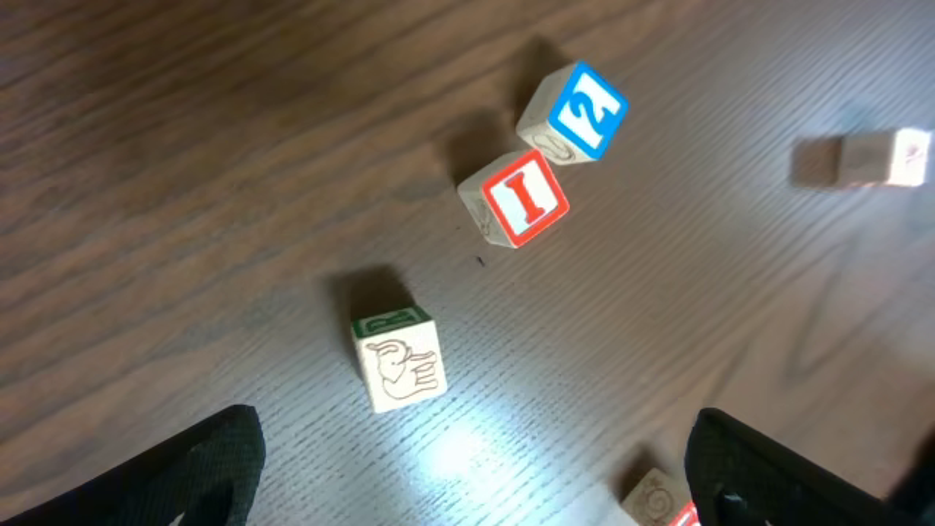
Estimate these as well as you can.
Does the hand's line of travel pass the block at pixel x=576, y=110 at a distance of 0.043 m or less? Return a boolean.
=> False
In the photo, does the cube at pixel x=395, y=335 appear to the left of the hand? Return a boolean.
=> True
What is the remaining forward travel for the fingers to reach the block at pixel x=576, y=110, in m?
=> 0.127 m
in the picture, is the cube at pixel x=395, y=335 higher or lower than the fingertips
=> Higher
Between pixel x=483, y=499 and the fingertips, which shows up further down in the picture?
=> Pixel x=483, y=499
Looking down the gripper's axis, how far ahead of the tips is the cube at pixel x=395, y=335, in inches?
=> 3.0 in
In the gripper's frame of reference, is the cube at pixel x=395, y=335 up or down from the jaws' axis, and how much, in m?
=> Down 0.029 m
